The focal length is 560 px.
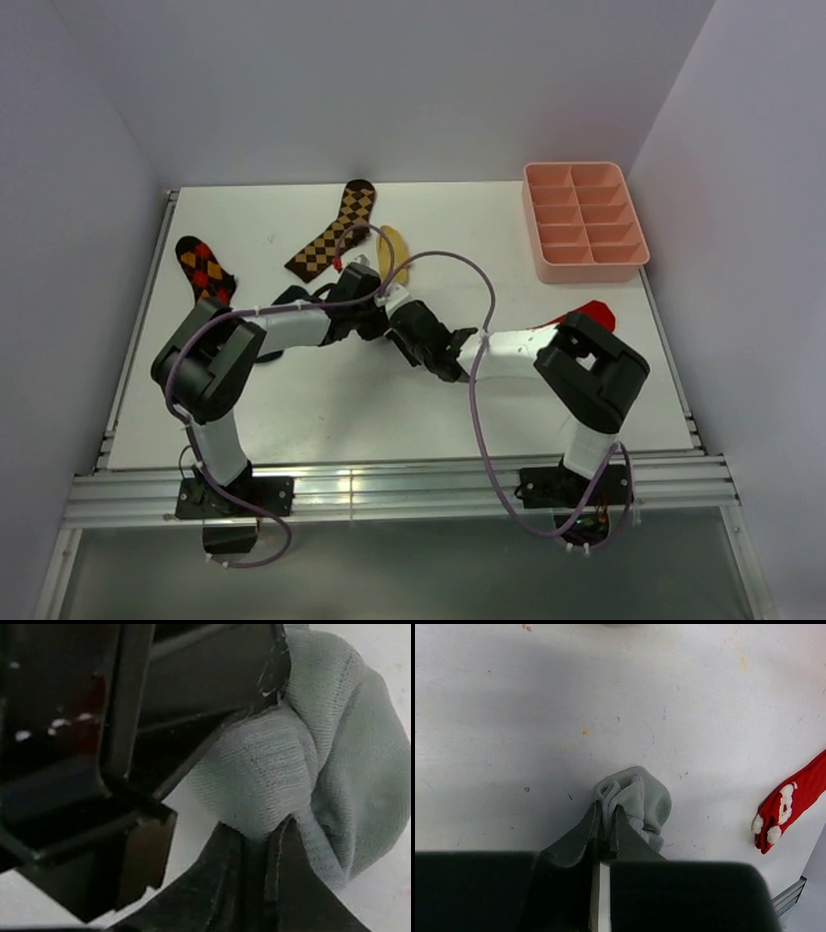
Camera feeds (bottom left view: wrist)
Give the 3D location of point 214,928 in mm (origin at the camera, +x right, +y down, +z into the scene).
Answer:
(1, 21, 79)

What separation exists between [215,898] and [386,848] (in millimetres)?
82

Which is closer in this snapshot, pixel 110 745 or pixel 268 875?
pixel 110 745

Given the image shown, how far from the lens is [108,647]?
0.060 metres

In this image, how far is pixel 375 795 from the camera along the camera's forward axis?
15.2cm

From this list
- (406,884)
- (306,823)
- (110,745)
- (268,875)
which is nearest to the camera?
(110,745)

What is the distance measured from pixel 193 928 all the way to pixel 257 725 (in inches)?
2.39

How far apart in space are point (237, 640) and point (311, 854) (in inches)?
2.51

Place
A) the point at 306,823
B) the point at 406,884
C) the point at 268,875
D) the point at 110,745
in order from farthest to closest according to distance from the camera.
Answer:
the point at 406,884, the point at 306,823, the point at 268,875, the point at 110,745

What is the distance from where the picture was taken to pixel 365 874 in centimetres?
16.5

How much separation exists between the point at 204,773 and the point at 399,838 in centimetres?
6.9

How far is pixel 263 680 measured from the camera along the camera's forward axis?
0.122 m

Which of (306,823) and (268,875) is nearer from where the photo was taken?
(268,875)

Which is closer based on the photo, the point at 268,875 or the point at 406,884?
the point at 268,875

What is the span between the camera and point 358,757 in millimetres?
146

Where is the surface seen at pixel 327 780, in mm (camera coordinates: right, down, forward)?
(31, 1, 142)

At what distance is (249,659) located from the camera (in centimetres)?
11.3

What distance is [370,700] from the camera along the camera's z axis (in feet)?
0.485

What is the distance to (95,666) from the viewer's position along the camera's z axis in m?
0.060

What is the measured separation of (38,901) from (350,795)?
9.0cm

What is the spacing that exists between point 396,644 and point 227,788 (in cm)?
7.1

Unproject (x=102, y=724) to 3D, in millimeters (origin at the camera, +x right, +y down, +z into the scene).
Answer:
(-11, -6, 65)

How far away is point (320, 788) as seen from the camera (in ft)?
0.470
